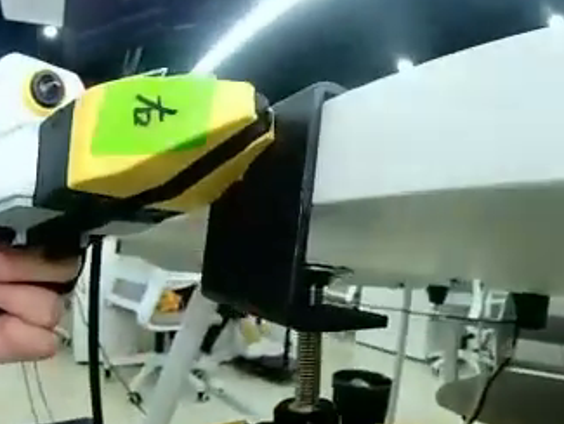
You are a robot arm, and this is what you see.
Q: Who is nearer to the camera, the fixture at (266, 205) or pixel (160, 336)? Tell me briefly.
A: The fixture at (266, 205) sits closer.
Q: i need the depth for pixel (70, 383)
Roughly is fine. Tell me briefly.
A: 1.5 metres.
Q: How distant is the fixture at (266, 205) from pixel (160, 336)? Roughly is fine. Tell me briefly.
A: ~1.9 metres
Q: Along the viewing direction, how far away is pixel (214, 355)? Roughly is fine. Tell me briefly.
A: The depth is 2.2 metres.
